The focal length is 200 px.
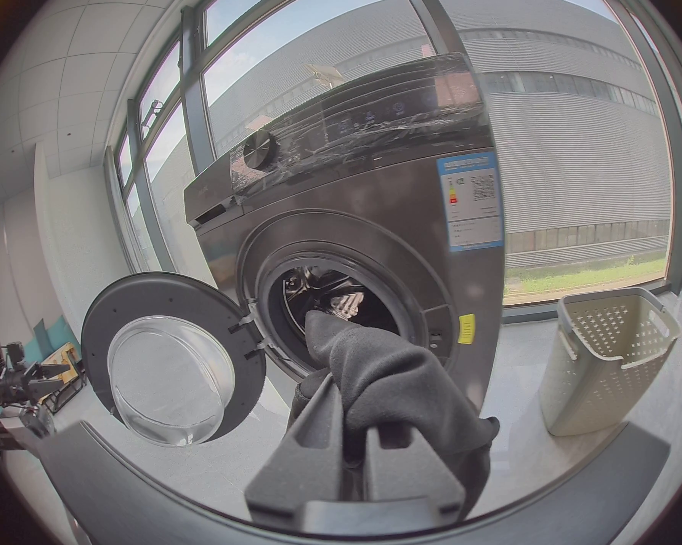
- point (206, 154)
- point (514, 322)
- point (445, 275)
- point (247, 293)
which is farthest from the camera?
point (206, 154)

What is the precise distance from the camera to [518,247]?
675 millimetres

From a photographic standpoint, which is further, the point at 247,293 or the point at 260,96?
the point at 260,96

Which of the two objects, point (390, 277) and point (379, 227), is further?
point (390, 277)

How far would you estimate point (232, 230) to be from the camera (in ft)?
1.156

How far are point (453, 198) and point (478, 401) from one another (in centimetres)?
38.5

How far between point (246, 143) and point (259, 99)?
103.9 centimetres

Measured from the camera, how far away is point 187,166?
45.24 inches

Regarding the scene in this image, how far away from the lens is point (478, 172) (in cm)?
17.3

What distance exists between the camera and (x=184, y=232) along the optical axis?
1605 mm

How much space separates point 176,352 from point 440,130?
54.7cm

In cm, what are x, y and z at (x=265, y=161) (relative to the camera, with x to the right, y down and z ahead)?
(-11.1, -16.0, 25.2)

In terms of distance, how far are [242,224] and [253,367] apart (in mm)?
335

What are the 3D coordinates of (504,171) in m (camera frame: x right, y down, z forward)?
(0.653, -0.402, 0.586)

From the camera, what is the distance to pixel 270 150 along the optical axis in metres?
0.244

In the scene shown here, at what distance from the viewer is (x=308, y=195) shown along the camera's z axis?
0.262 metres

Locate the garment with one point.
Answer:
(393, 380)

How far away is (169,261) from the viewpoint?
197.2 cm
